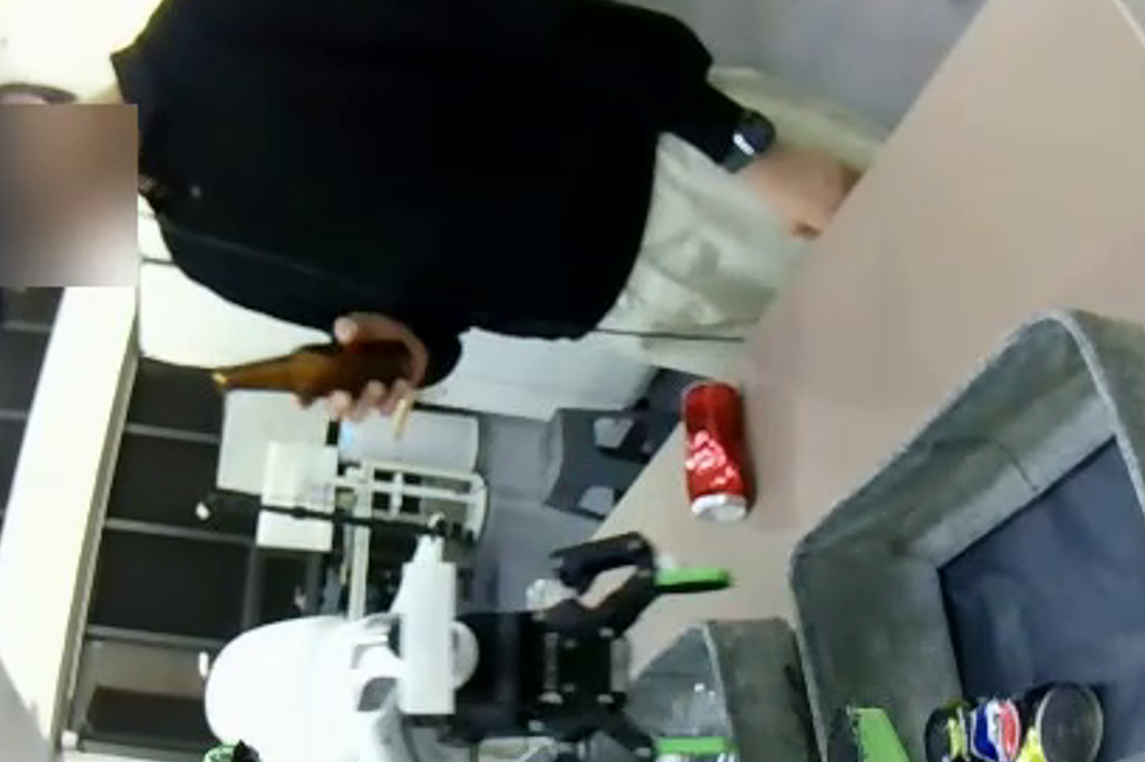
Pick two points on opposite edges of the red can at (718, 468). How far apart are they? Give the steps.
Real span ≈ 12.7 cm
Endpoints: (714, 383), (721, 518)
Span in the image = √((721 - 714)² + (518 - 383)²) = 135 px
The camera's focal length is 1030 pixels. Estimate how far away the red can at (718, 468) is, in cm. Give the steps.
Depth = focal length · real span / span in the image = 1030 · 12.7 / 135 = 96.9 cm
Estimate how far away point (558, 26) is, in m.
0.901
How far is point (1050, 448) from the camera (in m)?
0.510
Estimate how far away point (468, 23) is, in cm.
89.1
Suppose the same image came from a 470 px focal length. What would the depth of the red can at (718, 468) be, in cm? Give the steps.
Depth = focal length · real span / span in the image = 470 · 12.7 / 135 = 44.2 cm
